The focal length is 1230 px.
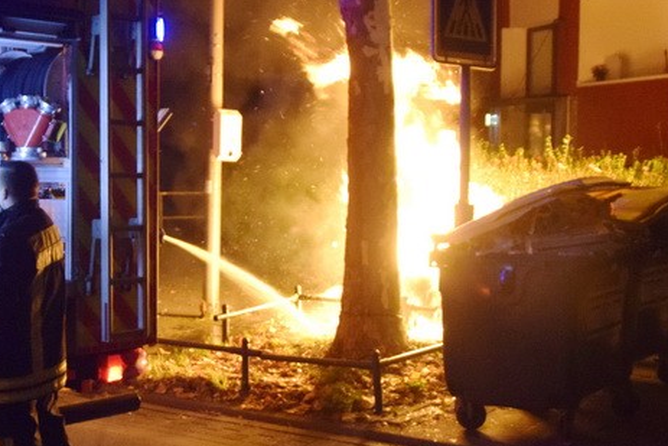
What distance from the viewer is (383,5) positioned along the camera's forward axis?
9.96 m

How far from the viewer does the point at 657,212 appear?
8.46m

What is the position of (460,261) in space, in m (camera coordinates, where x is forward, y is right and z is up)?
(7.84, 0.78, -0.24)

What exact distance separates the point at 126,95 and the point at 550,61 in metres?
16.3

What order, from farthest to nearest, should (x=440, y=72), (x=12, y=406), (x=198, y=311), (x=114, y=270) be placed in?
(x=440, y=72) → (x=198, y=311) → (x=114, y=270) → (x=12, y=406)

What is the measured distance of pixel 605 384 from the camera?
26.1 ft

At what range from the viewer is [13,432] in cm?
558

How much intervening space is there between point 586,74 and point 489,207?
8165 millimetres

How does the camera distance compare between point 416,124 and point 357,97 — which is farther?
point 416,124

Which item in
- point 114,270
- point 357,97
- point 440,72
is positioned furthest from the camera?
point 440,72

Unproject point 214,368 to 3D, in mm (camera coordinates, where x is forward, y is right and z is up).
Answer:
(9886, -960, -1171)

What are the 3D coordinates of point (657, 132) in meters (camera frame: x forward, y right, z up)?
(18.71, 4.66, 1.33)

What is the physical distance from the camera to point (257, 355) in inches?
347

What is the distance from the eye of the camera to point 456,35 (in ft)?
28.6

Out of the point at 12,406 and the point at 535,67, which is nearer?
the point at 12,406

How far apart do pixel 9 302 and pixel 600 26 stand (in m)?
16.7

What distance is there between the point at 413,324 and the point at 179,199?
10.7 meters

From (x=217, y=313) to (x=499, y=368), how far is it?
4.31m

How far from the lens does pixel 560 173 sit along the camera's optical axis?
42.9ft

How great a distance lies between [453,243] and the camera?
788 centimetres

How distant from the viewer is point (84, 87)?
6431mm

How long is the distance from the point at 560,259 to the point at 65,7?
325 centimetres

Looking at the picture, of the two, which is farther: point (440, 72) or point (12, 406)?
point (440, 72)
